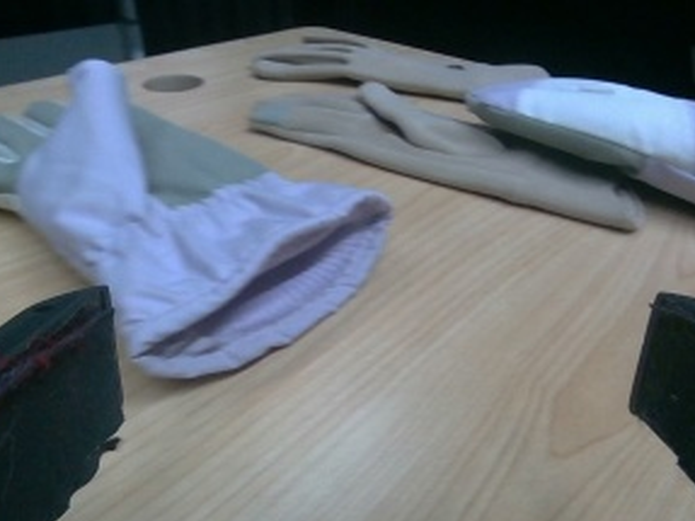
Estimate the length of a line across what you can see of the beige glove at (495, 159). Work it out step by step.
Actual span ≈ 22.8 cm
Endpoints: (284, 97), (639, 202)
Span in pixels = √((639 - 284)² + (202 - 97)²) = 370 px
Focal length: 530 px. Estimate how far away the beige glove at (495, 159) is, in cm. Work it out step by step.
Depth = focal length × actual span / span in pixels = 530 × 22.8 / 370 = 32.7 cm
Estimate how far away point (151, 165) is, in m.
0.243
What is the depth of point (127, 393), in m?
0.172
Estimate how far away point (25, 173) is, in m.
0.228
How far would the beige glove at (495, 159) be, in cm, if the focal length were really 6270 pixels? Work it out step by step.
Depth = focal length × actual span / span in pixels = 6270 × 22.8 / 370 = 386.4 cm
